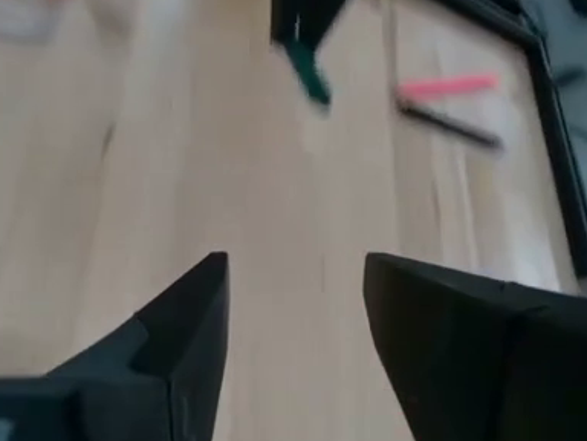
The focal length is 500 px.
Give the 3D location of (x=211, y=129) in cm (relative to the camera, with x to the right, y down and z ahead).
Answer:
(-6.0, -6.7, 35.7)

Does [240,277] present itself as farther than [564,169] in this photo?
No

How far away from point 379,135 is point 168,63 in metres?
0.205

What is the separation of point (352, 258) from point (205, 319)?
32.1 centimetres

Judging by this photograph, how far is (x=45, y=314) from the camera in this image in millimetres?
255

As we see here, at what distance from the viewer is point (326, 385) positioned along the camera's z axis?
343 millimetres

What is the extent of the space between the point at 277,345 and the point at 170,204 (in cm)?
11.6

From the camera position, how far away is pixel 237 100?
0.380 meters

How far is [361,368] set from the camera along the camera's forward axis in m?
0.365

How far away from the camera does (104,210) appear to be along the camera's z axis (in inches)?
11.47

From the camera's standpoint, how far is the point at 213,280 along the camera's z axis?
0.303 feet

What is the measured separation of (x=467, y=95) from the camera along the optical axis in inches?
22.54

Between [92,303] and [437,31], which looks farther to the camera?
[437,31]

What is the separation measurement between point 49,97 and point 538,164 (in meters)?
0.540

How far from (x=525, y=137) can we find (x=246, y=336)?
0.456 meters

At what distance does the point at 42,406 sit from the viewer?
0.108ft

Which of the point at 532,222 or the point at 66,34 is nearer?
the point at 66,34

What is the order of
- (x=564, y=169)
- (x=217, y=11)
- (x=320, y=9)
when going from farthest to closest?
(x=564, y=169) → (x=217, y=11) → (x=320, y=9)

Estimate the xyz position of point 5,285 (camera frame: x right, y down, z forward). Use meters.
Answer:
(-0.152, 0.034, 0.248)

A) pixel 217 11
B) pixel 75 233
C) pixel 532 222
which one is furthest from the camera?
pixel 532 222

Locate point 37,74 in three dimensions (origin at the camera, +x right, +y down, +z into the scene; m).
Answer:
(-0.161, -0.092, 0.294)

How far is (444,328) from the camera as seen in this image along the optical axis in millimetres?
79

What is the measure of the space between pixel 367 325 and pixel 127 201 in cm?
19.8
